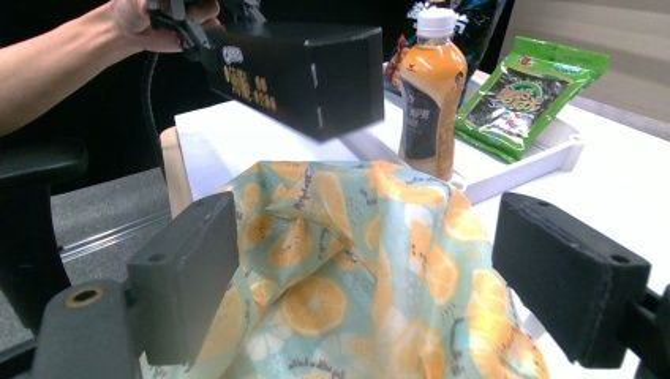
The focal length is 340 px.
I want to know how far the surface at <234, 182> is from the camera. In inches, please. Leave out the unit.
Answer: 10.7
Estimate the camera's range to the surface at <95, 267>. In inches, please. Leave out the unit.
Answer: 48.5
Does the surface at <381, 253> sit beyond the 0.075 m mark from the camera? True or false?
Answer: true
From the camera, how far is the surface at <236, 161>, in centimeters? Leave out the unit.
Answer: 44.2
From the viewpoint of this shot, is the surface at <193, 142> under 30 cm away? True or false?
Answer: false
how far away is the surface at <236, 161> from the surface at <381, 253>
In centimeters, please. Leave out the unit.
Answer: 34.1
